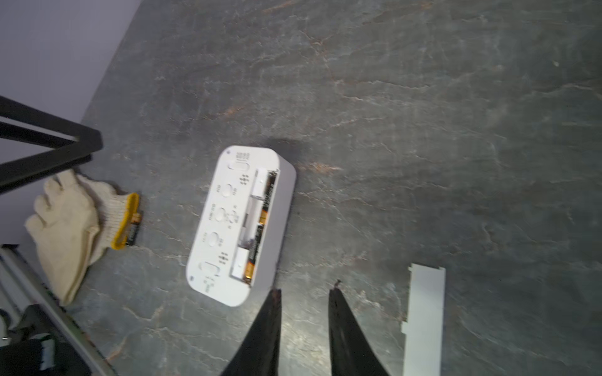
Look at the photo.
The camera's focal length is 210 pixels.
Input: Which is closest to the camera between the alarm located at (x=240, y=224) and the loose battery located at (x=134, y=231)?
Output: That would be the alarm.
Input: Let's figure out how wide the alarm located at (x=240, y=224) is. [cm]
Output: Around 9 cm, I'd say.
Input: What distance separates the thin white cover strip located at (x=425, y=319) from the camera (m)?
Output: I'd estimate 0.17 m.
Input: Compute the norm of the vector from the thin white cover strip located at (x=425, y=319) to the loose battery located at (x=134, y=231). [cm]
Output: Around 37 cm, point to point.
